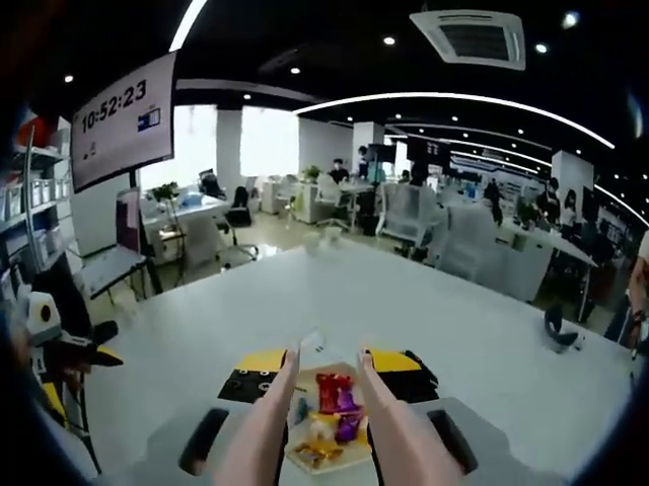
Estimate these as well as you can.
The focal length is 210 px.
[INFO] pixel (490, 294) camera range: 61.8 cm
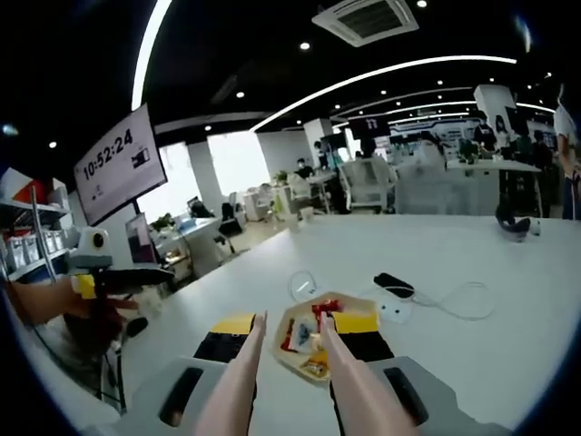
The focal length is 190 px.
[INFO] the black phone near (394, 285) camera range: 39.1 cm
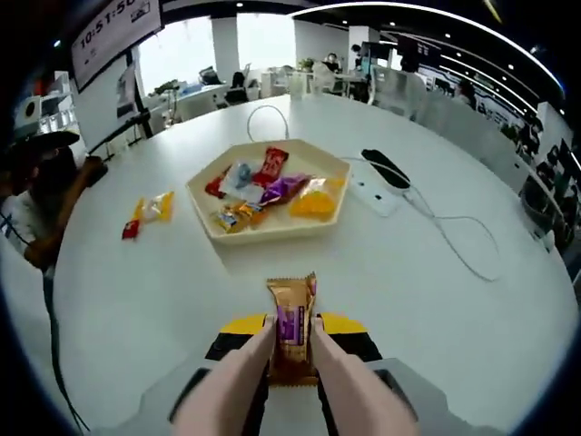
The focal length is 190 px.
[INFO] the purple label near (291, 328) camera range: 11.0 cm
